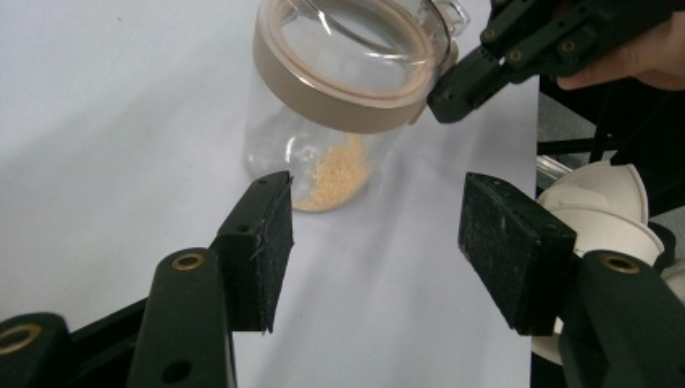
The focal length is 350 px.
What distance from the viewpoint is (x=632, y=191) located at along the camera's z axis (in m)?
0.26

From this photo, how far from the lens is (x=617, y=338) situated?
53 millimetres

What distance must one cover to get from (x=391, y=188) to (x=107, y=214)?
0.16 metres

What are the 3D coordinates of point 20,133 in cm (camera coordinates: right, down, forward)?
(-16.4, -3.1, 17.7)

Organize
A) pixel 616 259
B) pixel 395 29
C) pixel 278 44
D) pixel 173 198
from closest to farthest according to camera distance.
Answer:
pixel 616 259
pixel 278 44
pixel 395 29
pixel 173 198

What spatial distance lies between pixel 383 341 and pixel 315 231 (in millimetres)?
69

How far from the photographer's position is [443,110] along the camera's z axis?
0.630ft

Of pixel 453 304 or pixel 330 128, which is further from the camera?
pixel 453 304

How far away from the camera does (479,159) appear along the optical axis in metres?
0.27

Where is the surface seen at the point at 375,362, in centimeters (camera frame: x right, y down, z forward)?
(1.7, 8.5, 17.5)

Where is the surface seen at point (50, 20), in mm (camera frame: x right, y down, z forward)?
(-181, -108, 216)

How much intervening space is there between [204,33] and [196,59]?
0.03 meters

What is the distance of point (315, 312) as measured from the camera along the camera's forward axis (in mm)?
178

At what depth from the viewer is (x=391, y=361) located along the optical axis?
178 mm

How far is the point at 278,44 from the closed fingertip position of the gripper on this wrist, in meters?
0.07

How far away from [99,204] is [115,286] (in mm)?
44

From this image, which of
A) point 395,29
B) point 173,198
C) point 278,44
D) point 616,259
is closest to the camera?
point 616,259

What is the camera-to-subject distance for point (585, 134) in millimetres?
1333

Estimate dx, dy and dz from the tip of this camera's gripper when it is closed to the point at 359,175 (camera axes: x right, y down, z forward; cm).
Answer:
(-0.1, -1.2, 7.9)

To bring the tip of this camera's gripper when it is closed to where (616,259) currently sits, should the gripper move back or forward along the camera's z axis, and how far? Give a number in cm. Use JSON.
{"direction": "back", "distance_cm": 4.4}

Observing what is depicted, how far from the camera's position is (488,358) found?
19.5 centimetres

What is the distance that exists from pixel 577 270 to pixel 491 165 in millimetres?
217

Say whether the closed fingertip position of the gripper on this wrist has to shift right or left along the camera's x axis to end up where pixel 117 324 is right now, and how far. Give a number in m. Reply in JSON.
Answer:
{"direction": "left", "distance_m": 0.051}

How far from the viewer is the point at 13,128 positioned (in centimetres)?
17.7

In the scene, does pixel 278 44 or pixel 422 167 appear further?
pixel 422 167

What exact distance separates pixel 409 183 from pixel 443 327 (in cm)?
9.3
